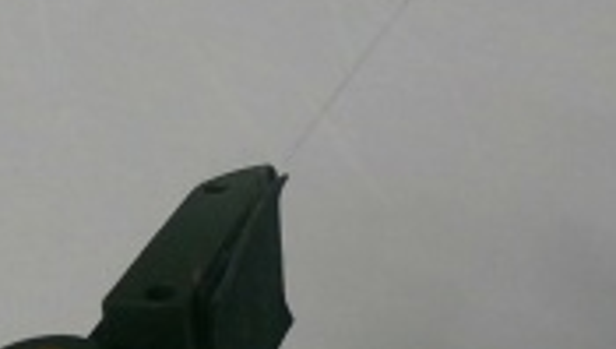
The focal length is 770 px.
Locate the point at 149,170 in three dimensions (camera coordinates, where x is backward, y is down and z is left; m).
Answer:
(-0.207, -0.001, 0.040)

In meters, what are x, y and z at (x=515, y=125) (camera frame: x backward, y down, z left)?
(-0.179, -0.012, -0.050)

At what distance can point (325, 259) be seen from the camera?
172mm

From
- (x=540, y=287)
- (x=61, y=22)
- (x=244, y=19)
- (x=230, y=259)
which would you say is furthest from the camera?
(x=61, y=22)

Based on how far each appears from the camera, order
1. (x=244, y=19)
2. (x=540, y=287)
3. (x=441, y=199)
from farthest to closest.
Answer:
(x=244, y=19), (x=441, y=199), (x=540, y=287)

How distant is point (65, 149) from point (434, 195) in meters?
0.11

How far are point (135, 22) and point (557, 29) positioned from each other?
0.430ft

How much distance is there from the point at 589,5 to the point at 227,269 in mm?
152

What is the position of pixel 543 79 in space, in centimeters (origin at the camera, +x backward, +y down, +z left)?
(-18.5, -2.4, -5.9)

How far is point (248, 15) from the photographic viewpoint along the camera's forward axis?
0.24 meters

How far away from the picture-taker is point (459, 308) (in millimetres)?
154

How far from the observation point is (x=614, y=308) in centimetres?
14.2

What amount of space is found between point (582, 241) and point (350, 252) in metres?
0.05

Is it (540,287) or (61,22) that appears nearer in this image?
(540,287)

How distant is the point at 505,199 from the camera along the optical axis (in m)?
0.17

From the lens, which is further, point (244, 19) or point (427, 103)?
point (244, 19)

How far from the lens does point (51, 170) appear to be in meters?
0.22

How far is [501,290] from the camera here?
0.15 m

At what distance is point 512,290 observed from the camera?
0.15 m

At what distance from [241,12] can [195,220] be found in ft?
0.52

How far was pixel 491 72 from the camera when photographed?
19.2cm

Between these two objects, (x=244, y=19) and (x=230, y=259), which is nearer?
(x=230, y=259)

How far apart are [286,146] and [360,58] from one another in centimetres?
3.4
